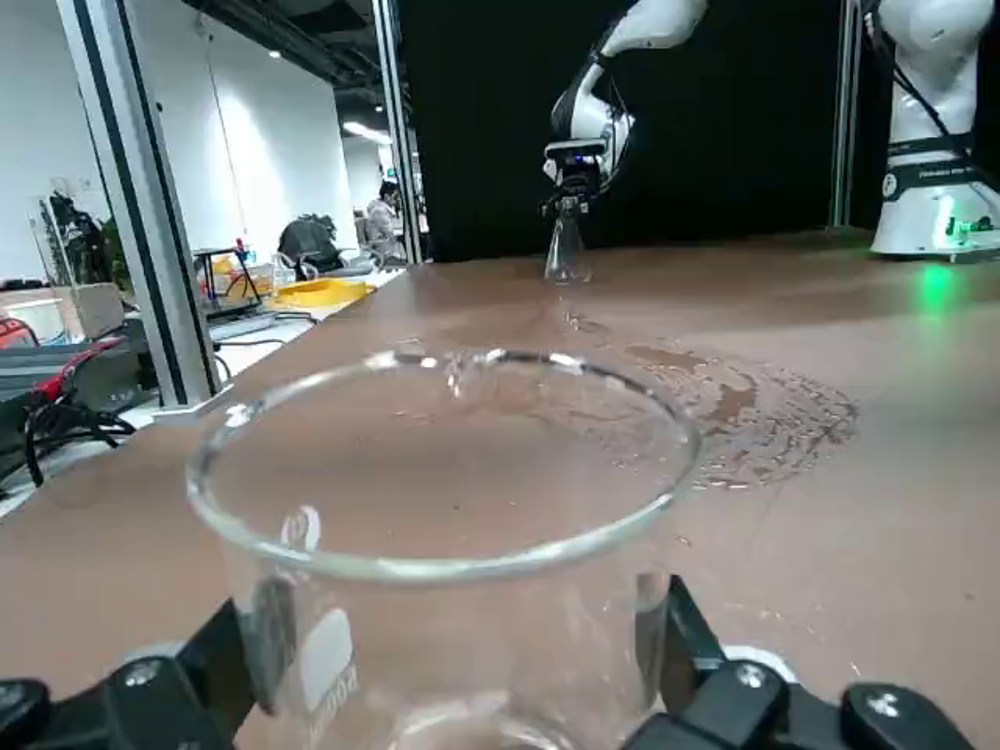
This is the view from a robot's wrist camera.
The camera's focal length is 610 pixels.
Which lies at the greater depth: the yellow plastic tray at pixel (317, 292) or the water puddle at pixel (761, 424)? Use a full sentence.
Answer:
When the yellow plastic tray at pixel (317, 292) and the water puddle at pixel (761, 424) are compared by camera distance, the farther is the yellow plastic tray.
